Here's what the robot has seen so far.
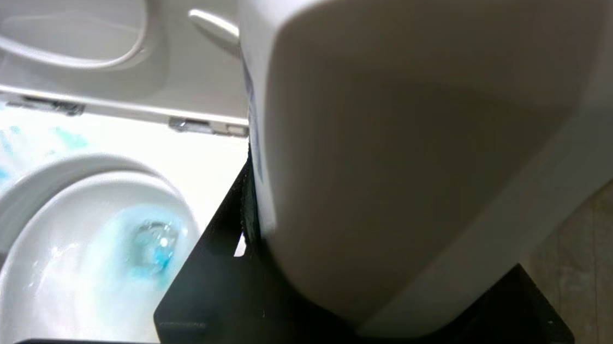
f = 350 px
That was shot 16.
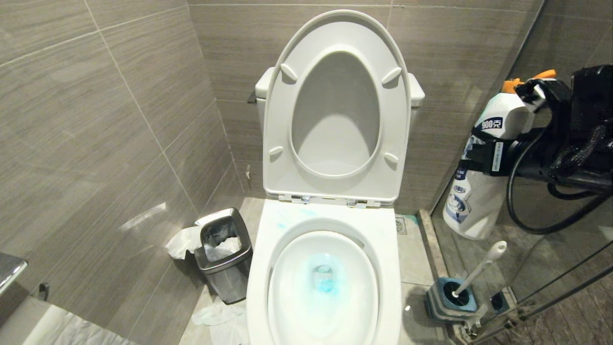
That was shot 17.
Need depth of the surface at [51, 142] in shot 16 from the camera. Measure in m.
0.444

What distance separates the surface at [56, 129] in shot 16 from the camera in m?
0.448

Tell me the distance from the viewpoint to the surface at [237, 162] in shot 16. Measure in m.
0.434

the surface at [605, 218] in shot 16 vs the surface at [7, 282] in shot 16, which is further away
surface at [605, 218] in shot 16

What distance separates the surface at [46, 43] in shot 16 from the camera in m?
0.338

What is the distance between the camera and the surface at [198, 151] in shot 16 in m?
0.438

